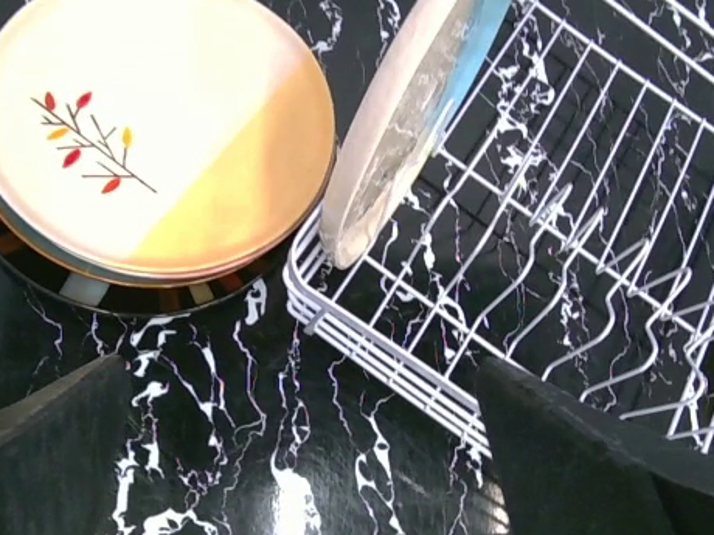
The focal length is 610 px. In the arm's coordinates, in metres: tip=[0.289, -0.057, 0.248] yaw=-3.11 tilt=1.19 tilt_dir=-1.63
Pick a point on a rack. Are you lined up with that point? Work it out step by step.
Rack: at (596, 220)
Where the gripper would land if lowered straight down: (216, 445)
Error right in the image ~ 0.290 m
Error up in the image ~ 0.182 m
Image right, in the arm's axes = (cos(yaw), sin(yaw)) = (cos(-3.11), sin(-3.11)) = (-1.000, -0.032)
Image up, in the arm's axes = (-sin(yaw), cos(yaw)) = (0.032, -1.000)
Move = error right * image right + error up * image up = 0.290 * (-1.000, -0.032) + 0.182 * (0.032, -1.000) = (-0.284, -0.191) m
Goal = tip + move = (0.289, -0.057) + (-0.284, -0.191) = (0.005, -0.248) m
Distance to move = sqrt((-0.284)**2 + (-0.191)**2) = 0.342 m
Lined up (within 0.02 m)? 0.342 >= 0.02, so no
